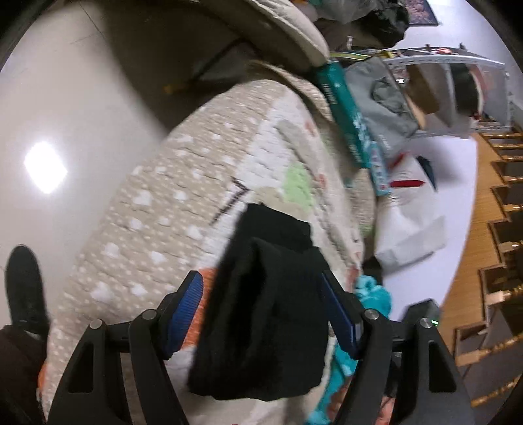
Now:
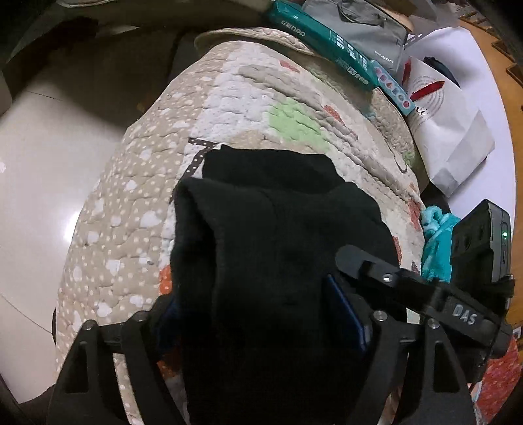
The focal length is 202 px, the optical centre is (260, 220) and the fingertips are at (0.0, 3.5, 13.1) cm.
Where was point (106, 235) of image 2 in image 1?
[151, 229]
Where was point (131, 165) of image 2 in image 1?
[182, 176]
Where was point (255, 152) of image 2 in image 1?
[275, 211]
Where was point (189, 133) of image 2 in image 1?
[233, 173]
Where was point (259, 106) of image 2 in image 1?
[280, 165]
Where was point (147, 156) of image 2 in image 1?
[198, 176]
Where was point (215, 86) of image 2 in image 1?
[258, 134]
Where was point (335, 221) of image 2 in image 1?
[308, 273]
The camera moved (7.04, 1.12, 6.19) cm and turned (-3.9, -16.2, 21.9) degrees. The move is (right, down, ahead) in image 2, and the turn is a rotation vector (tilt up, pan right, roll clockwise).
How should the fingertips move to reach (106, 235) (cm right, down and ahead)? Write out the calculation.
Match in image 1: (151, 229)
Lens distortion: too large to triangulate
Depth by eye ≈ 11.3 cm
Right of the camera ≈ -11.1 cm
Down from the camera ≈ 1.1 cm
From the fingertips = (right, down, depth) - fingertips = (-11.1, 1.1, 11.3) - (0.0, 3.5, 13.1) = (-11.1, -2.4, -1.8) cm
Between the fingers? no
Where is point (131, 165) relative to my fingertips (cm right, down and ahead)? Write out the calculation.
Match in image 1: (182, 176)
Lens distortion: too large to triangulate
Depth by eye ≈ 13.9 cm
Right of the camera ≈ -10.9 cm
Down from the camera ≈ -4.6 cm
From the fingertips = (right, down, depth) - fingertips = (-10.9, -4.6, 13.9) - (0.0, 3.5, 13.1) = (-10.9, -8.1, 0.8) cm
Between the fingers? no
